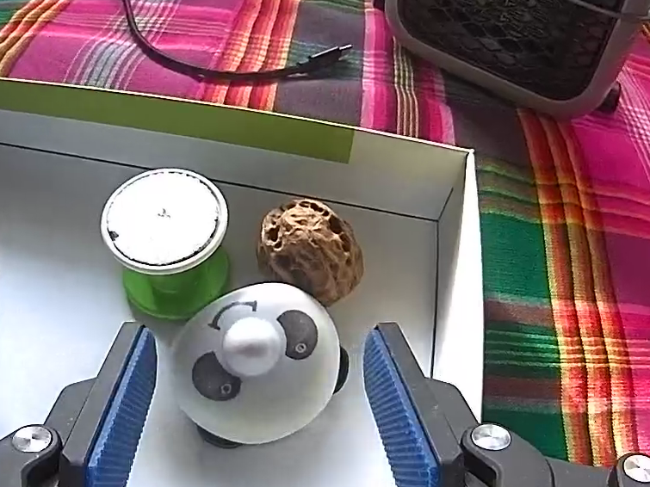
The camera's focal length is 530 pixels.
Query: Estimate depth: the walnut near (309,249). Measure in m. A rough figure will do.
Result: That's 0.14 m.
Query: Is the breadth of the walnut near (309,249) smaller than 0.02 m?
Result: No.
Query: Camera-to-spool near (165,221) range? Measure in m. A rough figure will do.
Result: It's about 0.14 m away.
